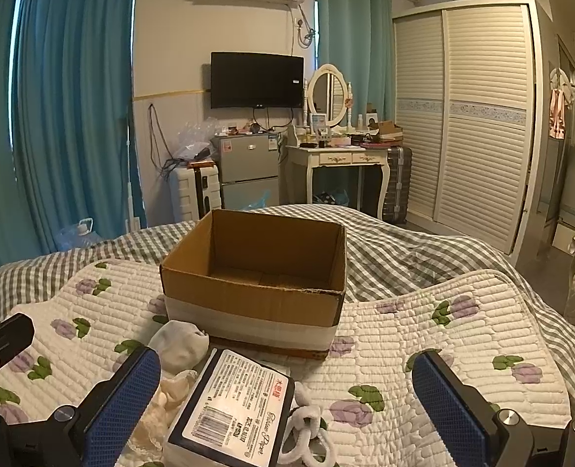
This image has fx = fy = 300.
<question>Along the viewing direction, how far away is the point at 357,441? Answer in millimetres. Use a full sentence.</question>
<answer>The distance from the camera to the point at 357,441 is 243 mm.</answer>
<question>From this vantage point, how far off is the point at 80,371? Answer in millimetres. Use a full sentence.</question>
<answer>The point at 80,371 lies at roughly 292 mm from the camera.</answer>
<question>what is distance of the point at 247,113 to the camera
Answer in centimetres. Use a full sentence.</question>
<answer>The z-distance from the camera to the point at 247,113 is 216.6 cm.</answer>
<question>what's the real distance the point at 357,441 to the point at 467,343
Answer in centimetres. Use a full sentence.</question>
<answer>Measured point to point, the point at 357,441 and the point at 467,343 are 18.8 cm apart.</answer>
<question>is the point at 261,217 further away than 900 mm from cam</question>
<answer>no</answer>
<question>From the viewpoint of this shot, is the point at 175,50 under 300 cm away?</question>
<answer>yes</answer>
